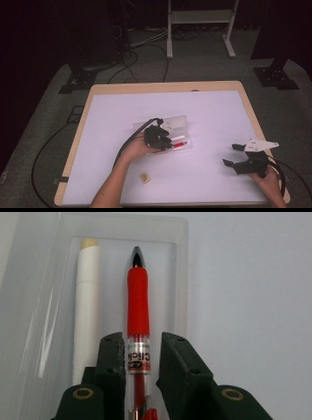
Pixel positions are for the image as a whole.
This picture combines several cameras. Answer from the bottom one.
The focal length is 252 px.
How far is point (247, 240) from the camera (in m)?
0.156
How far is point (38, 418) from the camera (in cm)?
12.9
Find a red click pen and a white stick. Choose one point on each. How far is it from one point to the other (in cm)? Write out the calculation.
Red click pen: pixel (138, 308), depth ≈ 11.9 cm
White stick: pixel (86, 308), depth ≈ 13.2 cm
Gap in the image plane ≈ 2.6 cm
Depth gap = 13.2 − 11.9 = 1.3 cm
Straight-line distance = √(gap in the image plane² + depth gap²) = √(2.6² + 1.3²) = 2.9 cm
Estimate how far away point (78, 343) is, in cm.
12.7
